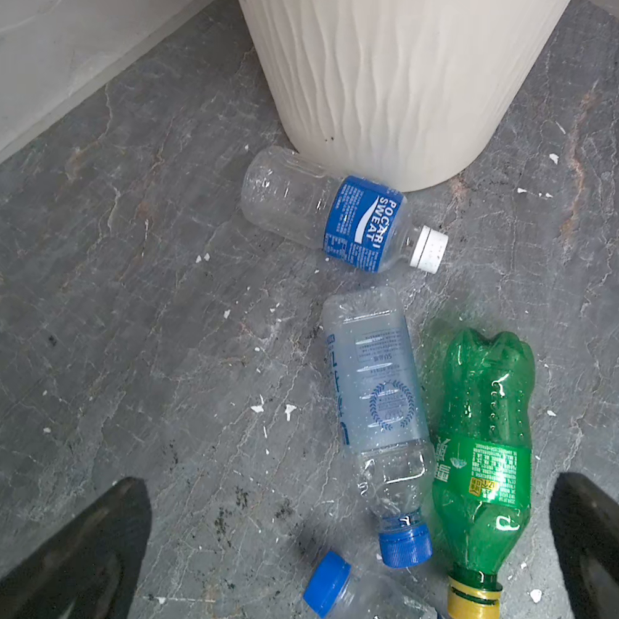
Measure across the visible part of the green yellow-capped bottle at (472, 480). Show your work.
Actual span ≈ 5.9 cm
Endpoints: (433, 479), (532, 483)
Span in the image = √((532 − 433)² + (483 − 479)²) = 99 px
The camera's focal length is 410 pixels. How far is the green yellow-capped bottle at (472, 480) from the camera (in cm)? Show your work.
Depth = focal length × actual span ÷ span in the image = 410 × 5.9 ÷ 99 = 24.4 cm
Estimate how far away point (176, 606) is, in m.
0.278
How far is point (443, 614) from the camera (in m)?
0.274
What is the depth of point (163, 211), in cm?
37.3
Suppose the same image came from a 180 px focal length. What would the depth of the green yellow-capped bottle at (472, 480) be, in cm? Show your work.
Depth = focal length × actual span ÷ span in the image = 180 × 5.9 ÷ 99 = 10.7 cm
